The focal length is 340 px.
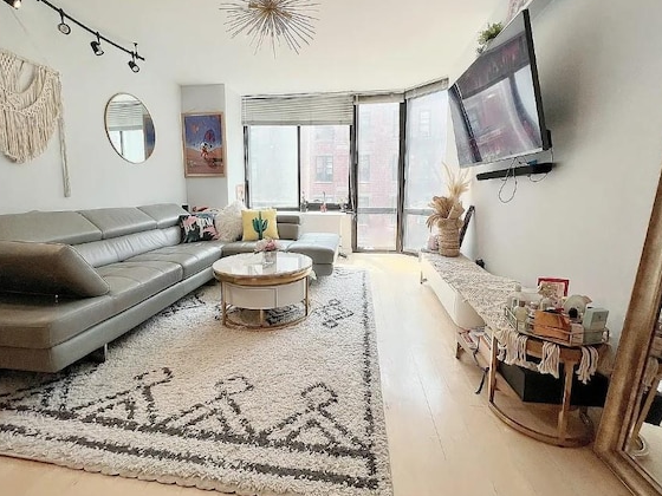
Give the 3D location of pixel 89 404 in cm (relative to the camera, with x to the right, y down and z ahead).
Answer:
(-120, 78, 164)

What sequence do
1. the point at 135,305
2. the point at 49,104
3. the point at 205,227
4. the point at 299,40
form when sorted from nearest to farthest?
the point at 135,305 → the point at 49,104 → the point at 299,40 → the point at 205,227

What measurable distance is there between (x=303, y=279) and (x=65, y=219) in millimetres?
1963

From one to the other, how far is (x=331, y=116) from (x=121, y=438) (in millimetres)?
4770

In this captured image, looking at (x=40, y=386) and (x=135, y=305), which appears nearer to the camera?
(x=40, y=386)

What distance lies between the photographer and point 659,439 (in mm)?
1242

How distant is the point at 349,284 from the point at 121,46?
3457 mm

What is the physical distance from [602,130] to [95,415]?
2729mm

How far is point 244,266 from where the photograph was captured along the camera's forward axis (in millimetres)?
2698

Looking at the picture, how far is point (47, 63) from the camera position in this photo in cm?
264

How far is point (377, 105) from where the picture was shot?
511cm

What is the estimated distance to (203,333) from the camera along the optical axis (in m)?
2.45

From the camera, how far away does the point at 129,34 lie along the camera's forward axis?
10.3ft

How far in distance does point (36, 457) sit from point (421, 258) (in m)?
3.37

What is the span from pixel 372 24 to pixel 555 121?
71.3 inches

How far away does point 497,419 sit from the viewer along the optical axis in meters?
1.65

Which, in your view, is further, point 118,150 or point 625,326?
point 118,150

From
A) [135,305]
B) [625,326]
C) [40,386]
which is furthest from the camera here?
[135,305]

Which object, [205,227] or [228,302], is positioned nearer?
[228,302]

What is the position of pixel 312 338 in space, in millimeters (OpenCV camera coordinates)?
(-136, 644, 2408)

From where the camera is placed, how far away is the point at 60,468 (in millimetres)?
1285

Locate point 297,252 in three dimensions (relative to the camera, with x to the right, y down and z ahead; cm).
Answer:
(-37, 4, 357)

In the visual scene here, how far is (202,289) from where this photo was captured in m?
3.52
